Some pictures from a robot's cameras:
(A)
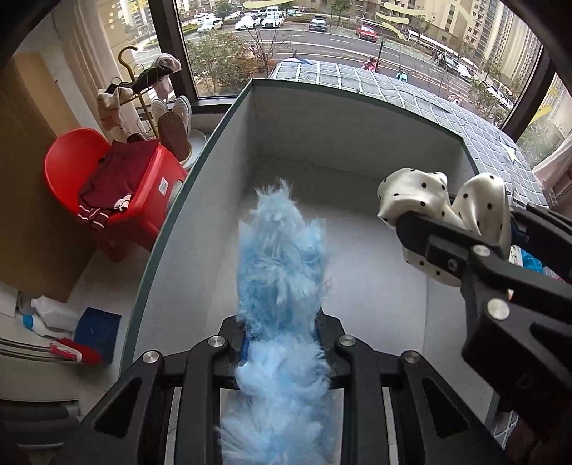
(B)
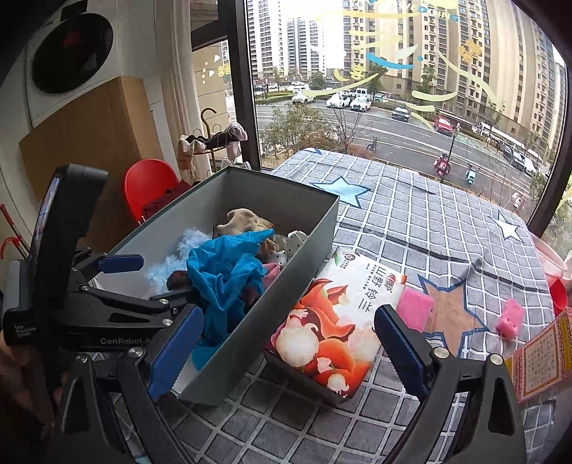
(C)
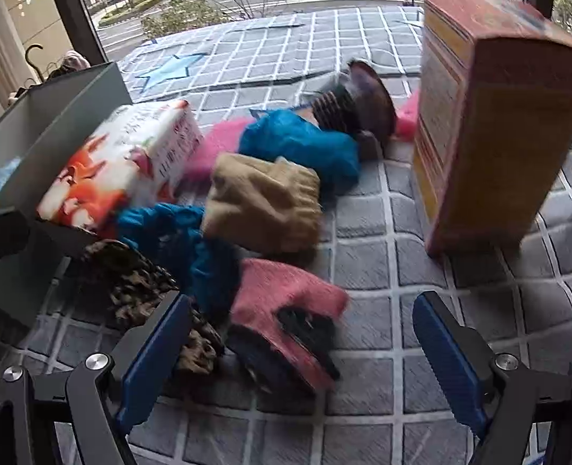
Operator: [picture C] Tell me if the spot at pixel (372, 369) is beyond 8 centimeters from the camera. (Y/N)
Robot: Y
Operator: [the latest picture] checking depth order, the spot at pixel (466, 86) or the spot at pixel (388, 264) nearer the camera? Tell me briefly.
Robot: The spot at pixel (466, 86) is closest.
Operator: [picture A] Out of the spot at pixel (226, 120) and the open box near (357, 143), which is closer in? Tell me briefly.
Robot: It looks like the spot at pixel (226, 120) is nearer.
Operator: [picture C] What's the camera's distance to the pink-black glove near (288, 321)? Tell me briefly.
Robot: 15.2 centimeters from the camera.
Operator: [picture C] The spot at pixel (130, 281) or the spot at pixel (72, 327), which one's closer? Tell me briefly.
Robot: I'd say the spot at pixel (130, 281).
